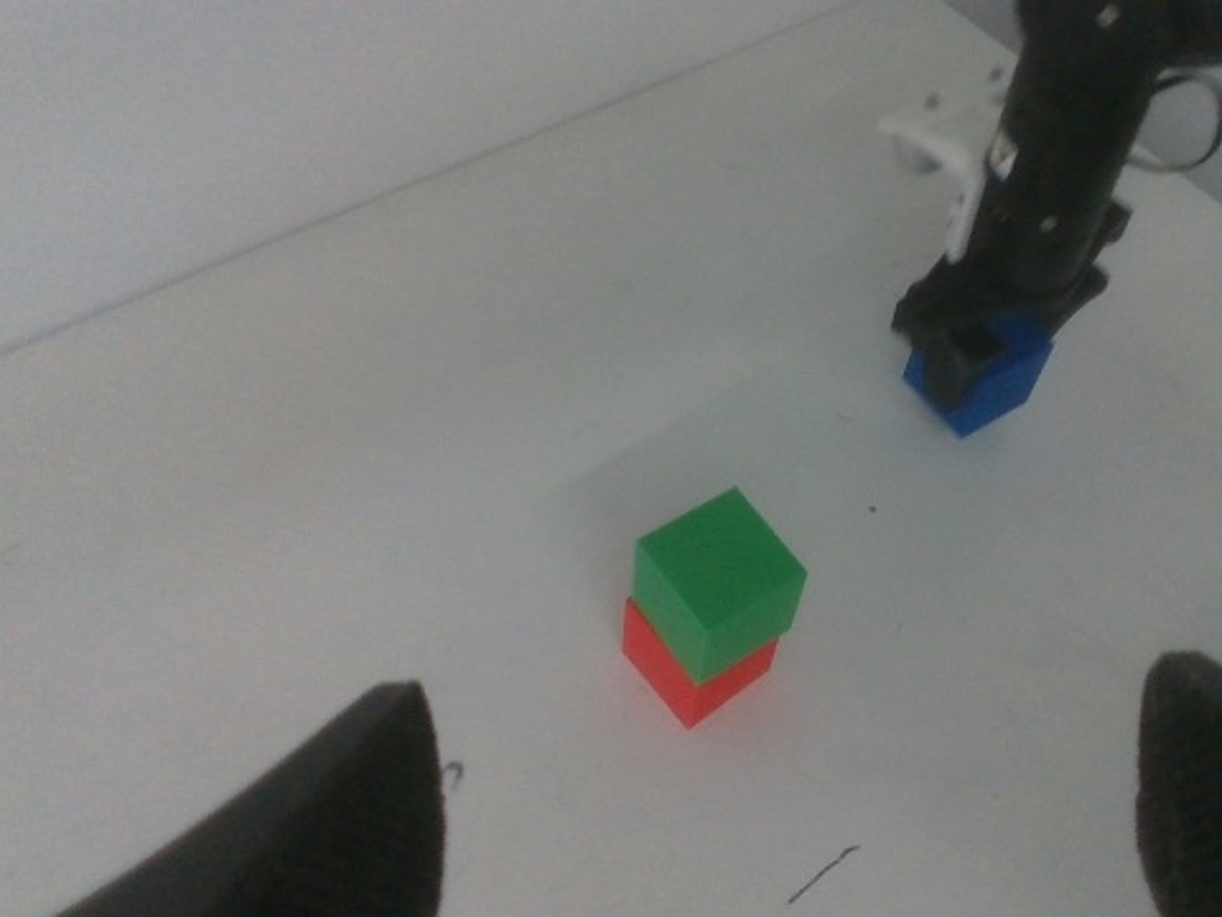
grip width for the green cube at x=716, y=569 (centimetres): 6.7
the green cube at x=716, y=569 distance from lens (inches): 17.8
